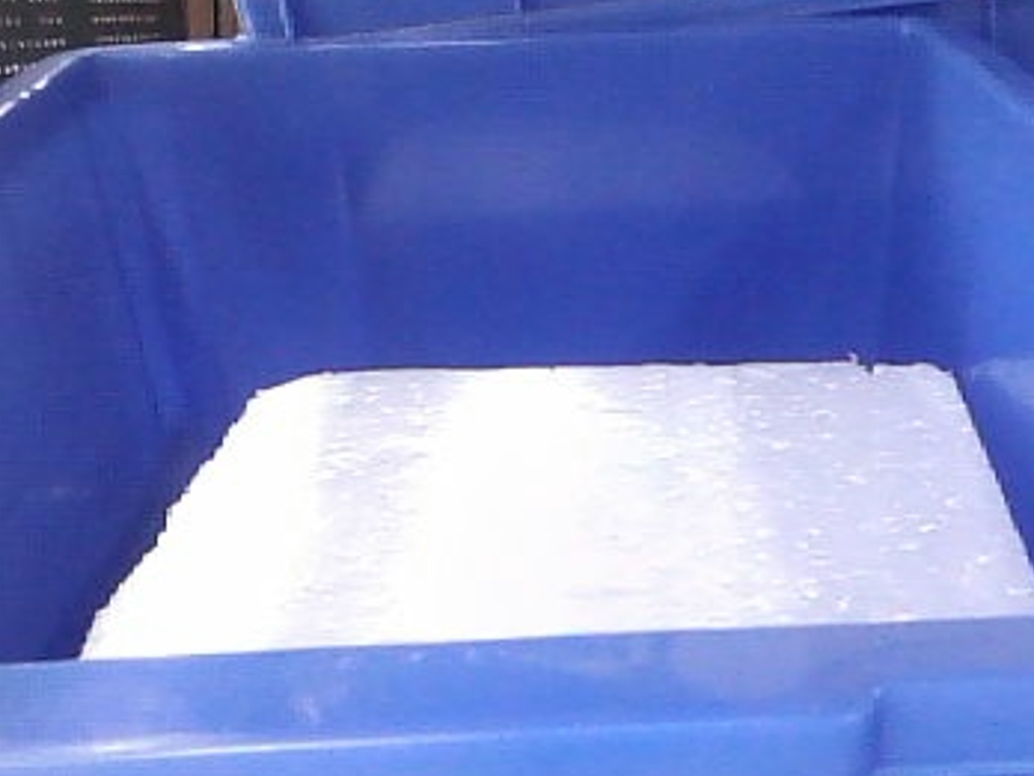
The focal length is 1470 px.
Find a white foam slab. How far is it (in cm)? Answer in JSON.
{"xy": [589, 512], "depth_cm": 42.4}
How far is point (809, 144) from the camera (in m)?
0.600
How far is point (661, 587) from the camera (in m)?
0.383
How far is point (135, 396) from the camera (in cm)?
58.9
